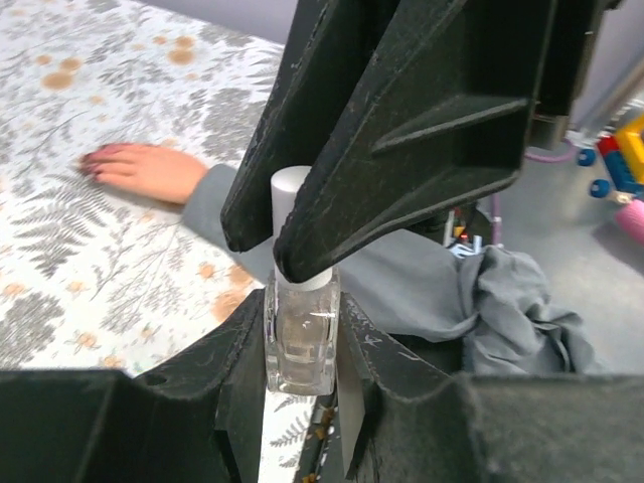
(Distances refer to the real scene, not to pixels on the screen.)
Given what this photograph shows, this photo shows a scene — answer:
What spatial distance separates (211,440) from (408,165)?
81mm

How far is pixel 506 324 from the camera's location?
0.394 meters

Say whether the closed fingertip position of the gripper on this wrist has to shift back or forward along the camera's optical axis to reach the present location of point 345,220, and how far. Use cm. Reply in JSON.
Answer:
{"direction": "back", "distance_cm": 4.5}

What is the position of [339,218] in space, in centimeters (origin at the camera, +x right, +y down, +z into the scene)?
(0.4, -0.5, 10.2)

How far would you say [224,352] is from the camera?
0.292ft

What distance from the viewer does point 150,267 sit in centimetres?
46.0

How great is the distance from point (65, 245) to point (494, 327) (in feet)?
1.460

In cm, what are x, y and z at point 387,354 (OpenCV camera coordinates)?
(1.4, 2.3, 8.9)

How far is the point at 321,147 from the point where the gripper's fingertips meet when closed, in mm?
56

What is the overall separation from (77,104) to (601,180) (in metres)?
0.746

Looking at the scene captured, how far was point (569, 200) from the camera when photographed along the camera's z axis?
2.086 ft

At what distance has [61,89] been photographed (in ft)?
1.927

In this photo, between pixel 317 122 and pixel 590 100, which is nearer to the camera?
pixel 317 122

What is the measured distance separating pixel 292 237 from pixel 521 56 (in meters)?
0.074

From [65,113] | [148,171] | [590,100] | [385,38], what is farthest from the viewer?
[590,100]

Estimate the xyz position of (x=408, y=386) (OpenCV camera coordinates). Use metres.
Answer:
(0.014, 0.024, 0.071)

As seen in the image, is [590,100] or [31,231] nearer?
[31,231]

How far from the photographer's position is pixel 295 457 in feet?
1.250

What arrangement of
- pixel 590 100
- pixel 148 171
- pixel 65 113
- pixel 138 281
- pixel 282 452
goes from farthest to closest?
1. pixel 590 100
2. pixel 65 113
3. pixel 148 171
4. pixel 138 281
5. pixel 282 452

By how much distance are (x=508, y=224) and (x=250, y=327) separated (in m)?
0.551

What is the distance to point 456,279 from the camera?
44.0cm

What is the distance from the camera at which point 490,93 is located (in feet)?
0.384

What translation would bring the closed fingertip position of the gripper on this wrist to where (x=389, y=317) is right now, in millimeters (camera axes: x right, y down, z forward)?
(74, 55, 280)

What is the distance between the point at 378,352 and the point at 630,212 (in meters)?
0.643

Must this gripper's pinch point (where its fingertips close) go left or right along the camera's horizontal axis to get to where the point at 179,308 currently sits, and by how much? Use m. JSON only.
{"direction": "left", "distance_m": 0.140}

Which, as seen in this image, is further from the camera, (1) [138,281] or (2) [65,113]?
(2) [65,113]

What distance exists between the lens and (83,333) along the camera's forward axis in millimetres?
408
